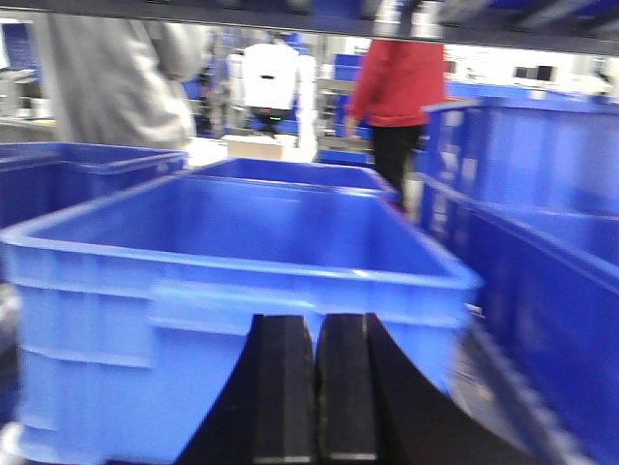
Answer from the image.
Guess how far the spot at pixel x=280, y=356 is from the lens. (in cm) 9.5 centimetres or so.
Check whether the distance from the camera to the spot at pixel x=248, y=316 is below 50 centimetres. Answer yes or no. yes
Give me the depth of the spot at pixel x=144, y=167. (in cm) It's about 79.6 centimetres away.
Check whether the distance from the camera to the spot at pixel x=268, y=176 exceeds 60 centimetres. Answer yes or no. yes
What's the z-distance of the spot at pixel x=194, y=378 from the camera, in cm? It's 33.6 centimetres away.
